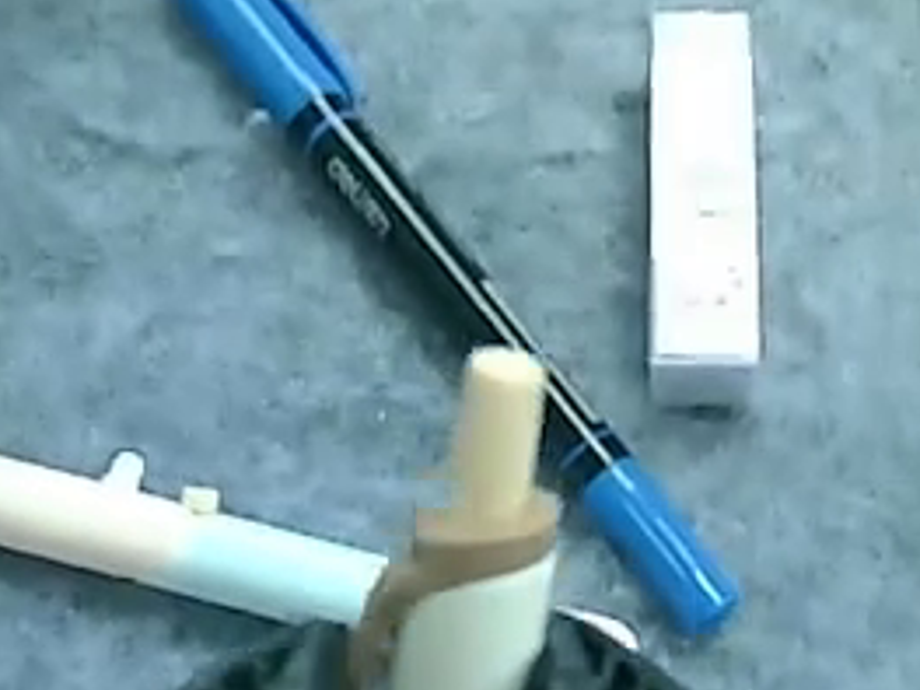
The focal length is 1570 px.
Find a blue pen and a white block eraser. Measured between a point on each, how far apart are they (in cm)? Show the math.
Blue pen: pixel (250, 19), depth ≈ 24.8 cm
White block eraser: pixel (701, 50), depth ≈ 23.8 cm
Difference in the image plane ≈ 7.0 cm
Depth difference = 24.8 - 23.8 = 1.0 cm
Distance = √(difference in the image plane² + depth difference²) = √(7.0² + 1.0²) = 7.1 cm
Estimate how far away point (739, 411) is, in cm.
23.0
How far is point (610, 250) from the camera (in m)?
0.241
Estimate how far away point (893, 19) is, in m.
0.256
